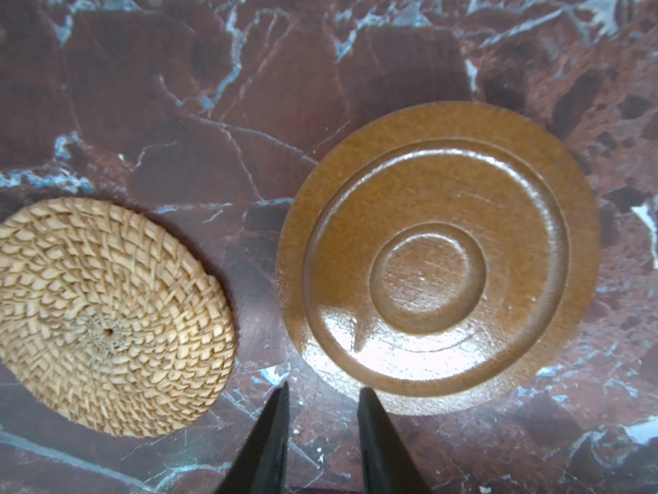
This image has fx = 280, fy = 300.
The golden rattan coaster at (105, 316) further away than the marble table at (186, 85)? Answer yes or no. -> yes
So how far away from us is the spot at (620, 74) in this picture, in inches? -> 3.4 in
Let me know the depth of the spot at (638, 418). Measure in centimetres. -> 12.7 cm
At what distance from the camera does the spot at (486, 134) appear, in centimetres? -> 8.4 cm
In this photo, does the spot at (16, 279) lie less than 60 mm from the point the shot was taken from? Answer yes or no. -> no
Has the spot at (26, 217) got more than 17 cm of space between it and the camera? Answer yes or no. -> no
